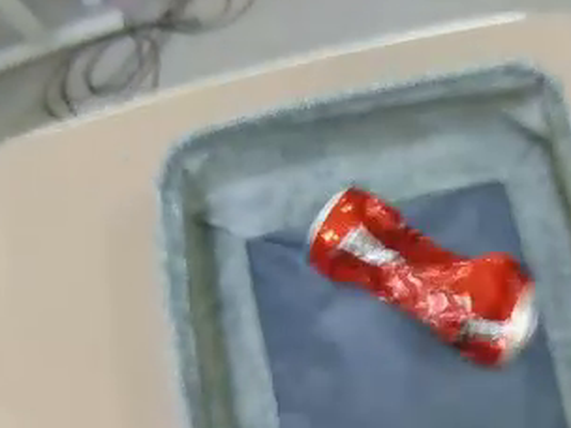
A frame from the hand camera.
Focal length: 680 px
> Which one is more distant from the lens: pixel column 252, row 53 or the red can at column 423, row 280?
Pixel column 252, row 53.
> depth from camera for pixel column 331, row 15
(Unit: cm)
Approximately 149.4 cm.
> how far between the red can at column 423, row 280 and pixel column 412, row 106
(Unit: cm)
Approximately 9.5 cm.
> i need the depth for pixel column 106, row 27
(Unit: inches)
Approximately 63.8 in.
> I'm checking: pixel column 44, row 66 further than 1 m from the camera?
Yes.
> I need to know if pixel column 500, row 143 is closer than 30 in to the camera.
Yes.
